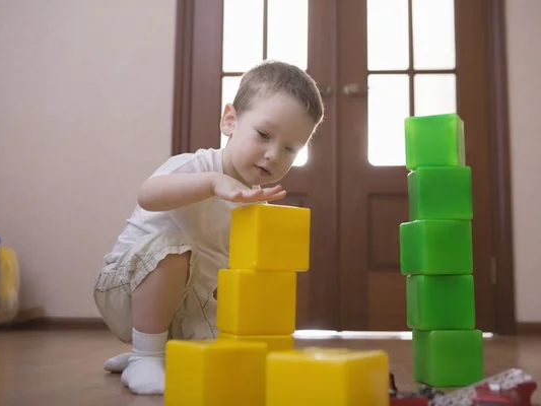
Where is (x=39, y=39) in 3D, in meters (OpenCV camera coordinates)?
(-1.11, -0.79, 2.89)

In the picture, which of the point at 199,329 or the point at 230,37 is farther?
the point at 230,37

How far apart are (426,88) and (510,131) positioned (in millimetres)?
424

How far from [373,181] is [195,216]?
1577 millimetres

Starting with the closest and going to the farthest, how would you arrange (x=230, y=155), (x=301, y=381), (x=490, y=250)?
(x=301, y=381)
(x=230, y=155)
(x=490, y=250)

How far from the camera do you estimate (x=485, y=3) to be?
280 cm

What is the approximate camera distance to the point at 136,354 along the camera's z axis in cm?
115

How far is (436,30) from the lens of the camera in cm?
283

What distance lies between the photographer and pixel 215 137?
277 centimetres

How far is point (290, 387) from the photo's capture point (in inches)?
29.0

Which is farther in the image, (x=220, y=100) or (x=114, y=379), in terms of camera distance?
(x=220, y=100)

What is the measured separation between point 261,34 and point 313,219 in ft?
3.04

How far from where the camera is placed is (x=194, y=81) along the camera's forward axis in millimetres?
2827

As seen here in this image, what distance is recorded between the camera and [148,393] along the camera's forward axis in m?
1.05

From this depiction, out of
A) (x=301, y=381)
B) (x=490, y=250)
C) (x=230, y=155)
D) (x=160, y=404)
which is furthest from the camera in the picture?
(x=490, y=250)

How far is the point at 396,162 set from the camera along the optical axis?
2.74 m

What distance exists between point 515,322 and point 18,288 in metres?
2.19

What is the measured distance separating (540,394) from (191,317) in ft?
2.31

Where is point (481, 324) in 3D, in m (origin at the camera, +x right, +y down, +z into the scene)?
(0.92, 0.53, 2.59)

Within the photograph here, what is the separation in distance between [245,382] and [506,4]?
2.54 meters

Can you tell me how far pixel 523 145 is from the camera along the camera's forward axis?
270 cm

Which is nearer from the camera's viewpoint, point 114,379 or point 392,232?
point 114,379

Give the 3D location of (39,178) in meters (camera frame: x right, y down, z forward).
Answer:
(-1.09, -0.12, 2.82)
